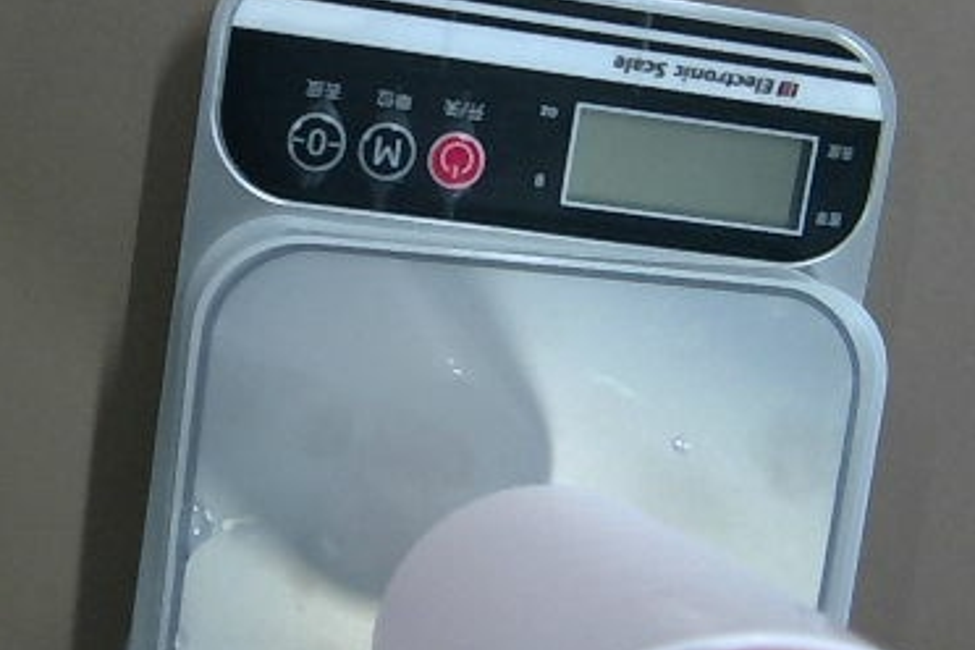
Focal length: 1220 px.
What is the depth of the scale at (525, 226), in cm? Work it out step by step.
True size ≈ 14.7 cm
Opposite edges: (166, 380), (868, 472)
Apparent size = sqrt((868 - 166)^2 + (472 - 380)^2) = 708 px
Depth = focal length * true size / apparent size = 1220 * 14.7 / 708 = 25.3 cm
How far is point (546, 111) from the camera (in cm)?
25.1
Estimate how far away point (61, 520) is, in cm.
27.0
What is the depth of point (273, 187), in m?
0.25
